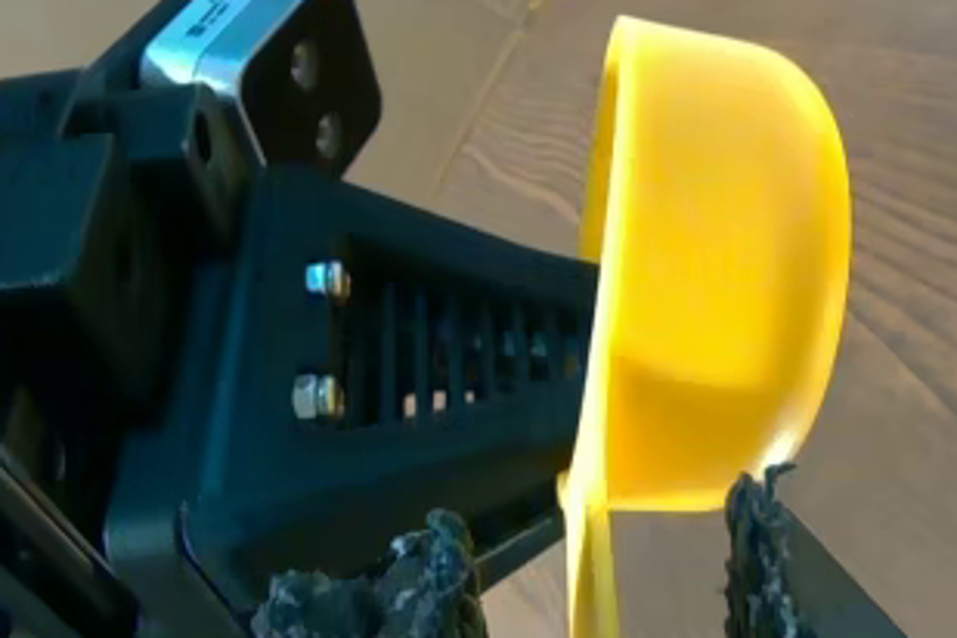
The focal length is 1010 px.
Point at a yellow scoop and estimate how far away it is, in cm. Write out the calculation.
Position in the image: (716, 212)
Edge pixels: (582, 408), (808, 425)
Apparent size = sqrt((808 - 582)^2 + (425 - 408)^2) = 227 px
Real size ≈ 2.7 cm
Distance = focal length * real size / apparent size = 1010 * 2.7 / 227 = 12.0 cm
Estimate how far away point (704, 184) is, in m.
0.115
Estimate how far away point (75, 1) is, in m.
0.755
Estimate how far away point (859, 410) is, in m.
0.398
